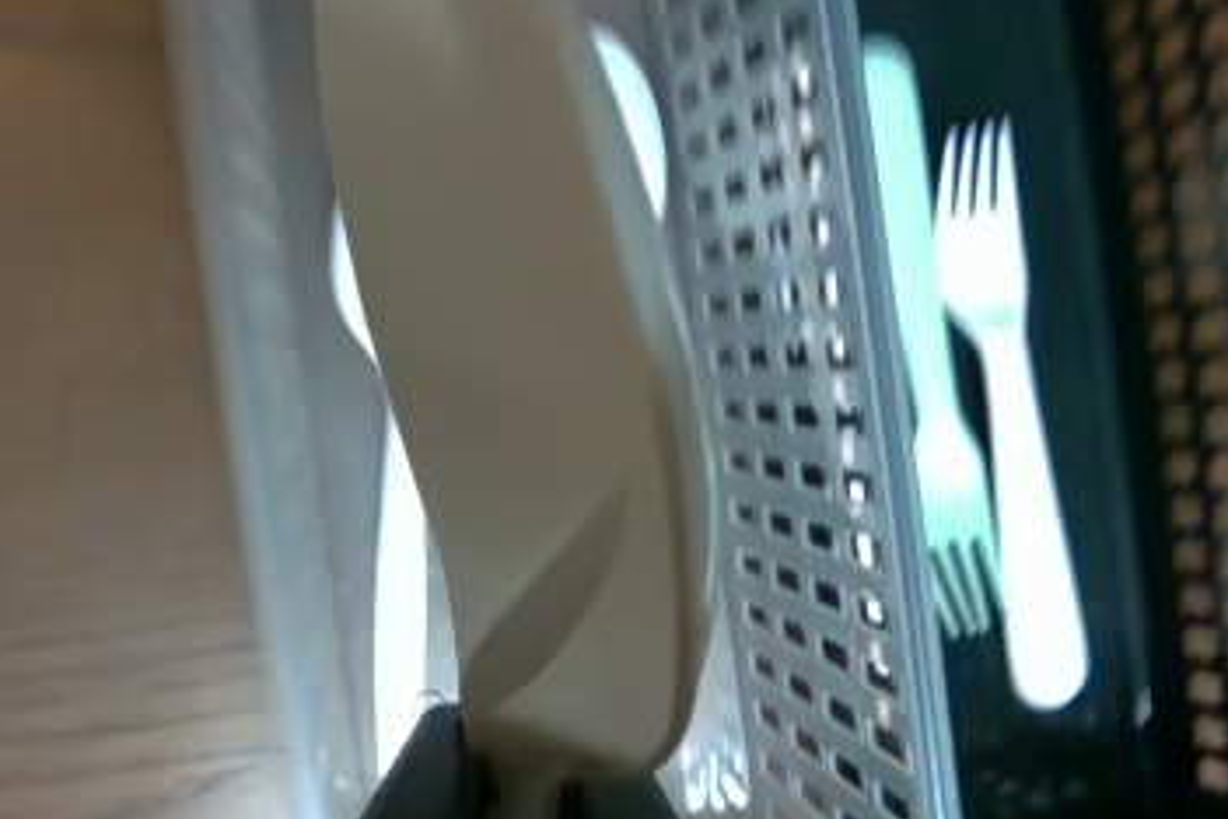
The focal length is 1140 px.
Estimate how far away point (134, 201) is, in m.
0.28
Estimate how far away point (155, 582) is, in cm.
28.6
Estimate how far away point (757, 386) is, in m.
0.28
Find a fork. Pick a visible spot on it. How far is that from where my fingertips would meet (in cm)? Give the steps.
Where the fingertips would meet: pixel (498, 768), depth ≈ 9.5 cm
Fork: pixel (977, 204), depth ≈ 31.5 cm
Forward = object depth - fingertip depth = 31.5 - 9.5 = 22.0 cm
Right of the fingertips ≈ 13.1 cm
Down from the fingertips ≈ -7.9 cm
Distance = √(forward² + right² + down²) = √(22.0² + 13.1² + (-7.9)²) = 26.8 cm
